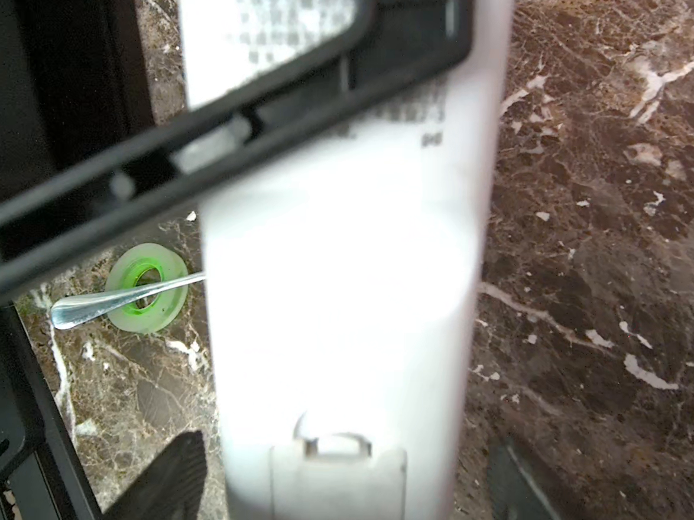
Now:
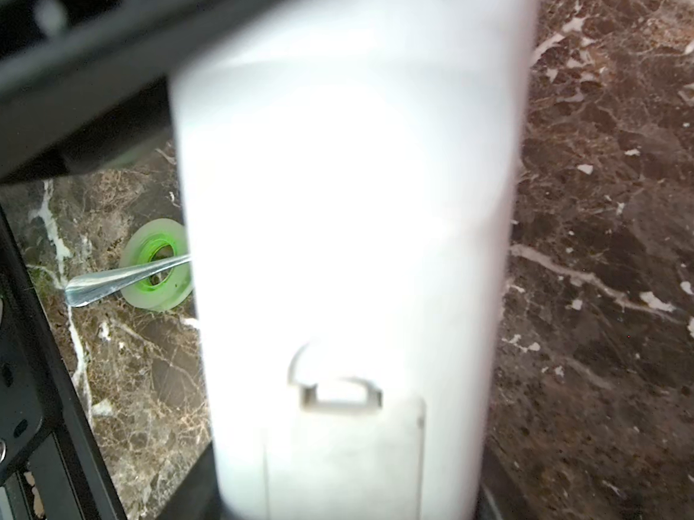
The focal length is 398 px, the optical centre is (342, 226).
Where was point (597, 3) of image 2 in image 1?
[557, 64]
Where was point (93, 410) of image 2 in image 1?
[76, 429]
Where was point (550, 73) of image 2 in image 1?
[515, 125]
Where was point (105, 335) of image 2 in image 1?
[89, 356]
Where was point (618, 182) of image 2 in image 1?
[570, 230]
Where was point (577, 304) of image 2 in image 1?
[532, 338]
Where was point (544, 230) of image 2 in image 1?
[505, 270]
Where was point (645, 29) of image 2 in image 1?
[597, 91]
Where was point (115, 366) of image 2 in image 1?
[100, 386]
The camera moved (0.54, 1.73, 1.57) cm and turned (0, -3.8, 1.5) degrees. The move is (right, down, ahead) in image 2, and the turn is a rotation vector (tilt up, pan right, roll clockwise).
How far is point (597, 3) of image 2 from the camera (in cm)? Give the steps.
Same point in image 1: (557, 64)
Lens distortion: small, but non-square pixels can throw off triangulation
Depth ≈ 20.9 cm
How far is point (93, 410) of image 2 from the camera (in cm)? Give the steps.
Same point in image 1: (76, 429)
Lens distortion: small, but non-square pixels can throw off triangulation
Depth ≈ 22.9 cm
